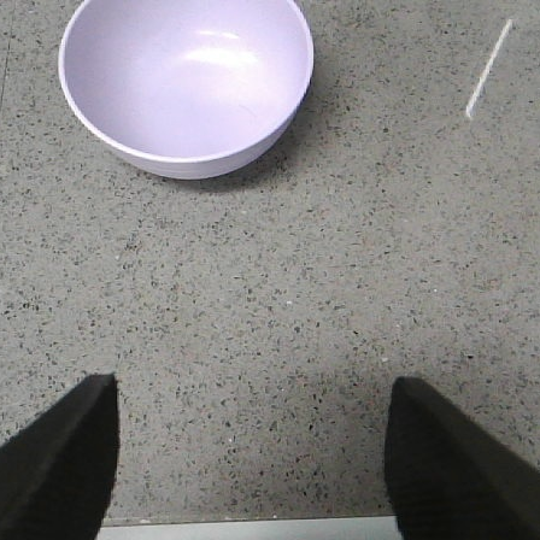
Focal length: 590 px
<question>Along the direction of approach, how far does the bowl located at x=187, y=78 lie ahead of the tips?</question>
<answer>about 28.0 centimetres</answer>
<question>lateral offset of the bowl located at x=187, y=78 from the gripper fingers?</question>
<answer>left: 4.0 centimetres</answer>
